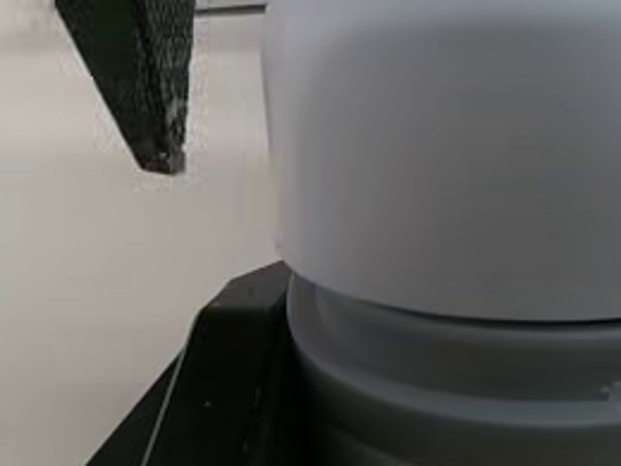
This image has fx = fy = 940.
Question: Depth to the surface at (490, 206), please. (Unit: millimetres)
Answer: 59

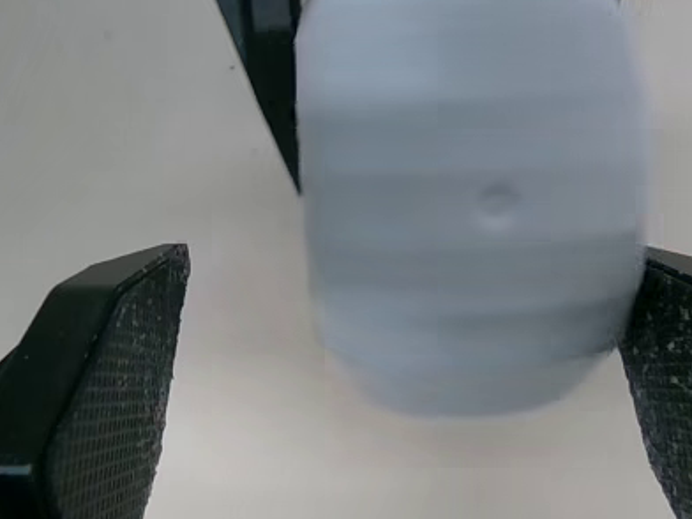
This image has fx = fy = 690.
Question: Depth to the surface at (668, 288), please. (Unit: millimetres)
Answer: 83

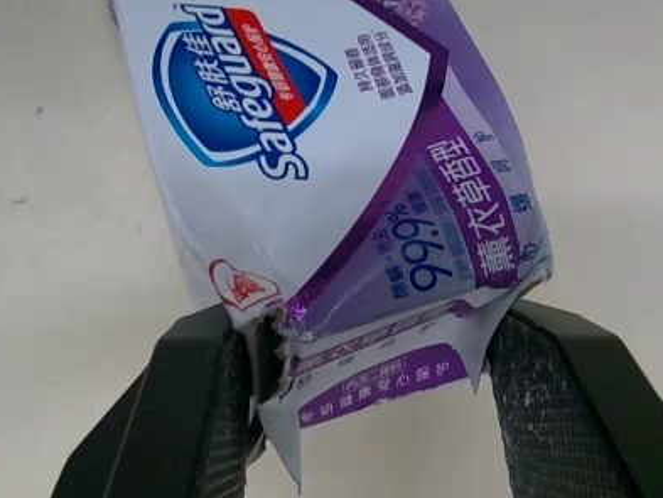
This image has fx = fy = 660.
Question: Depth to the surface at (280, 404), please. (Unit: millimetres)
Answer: 92

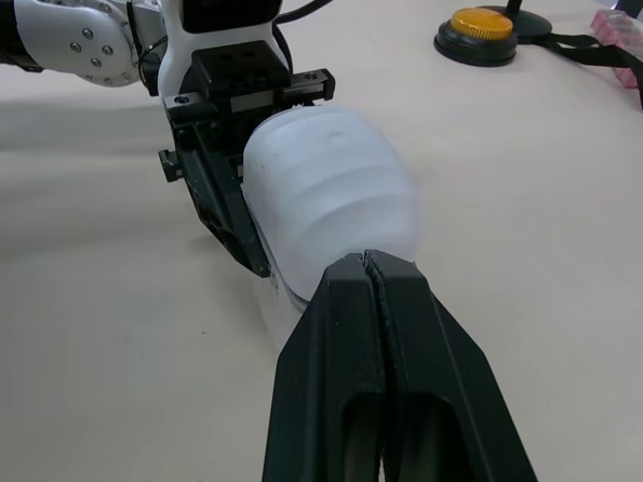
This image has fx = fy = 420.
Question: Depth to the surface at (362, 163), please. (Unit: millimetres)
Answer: 119

